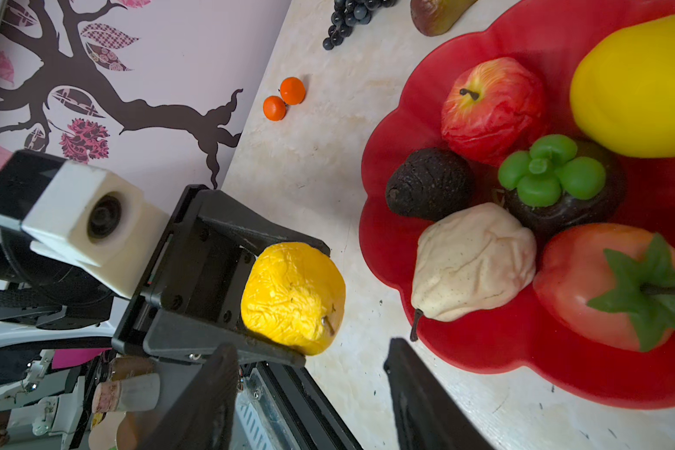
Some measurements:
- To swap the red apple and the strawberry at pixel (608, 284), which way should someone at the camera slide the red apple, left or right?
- right
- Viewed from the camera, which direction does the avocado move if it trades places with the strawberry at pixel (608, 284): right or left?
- right
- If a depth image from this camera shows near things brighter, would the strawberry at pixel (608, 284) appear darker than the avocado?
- no
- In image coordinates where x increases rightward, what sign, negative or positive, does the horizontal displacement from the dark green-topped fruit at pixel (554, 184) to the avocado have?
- negative
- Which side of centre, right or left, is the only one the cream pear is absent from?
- left
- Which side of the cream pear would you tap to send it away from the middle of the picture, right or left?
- left
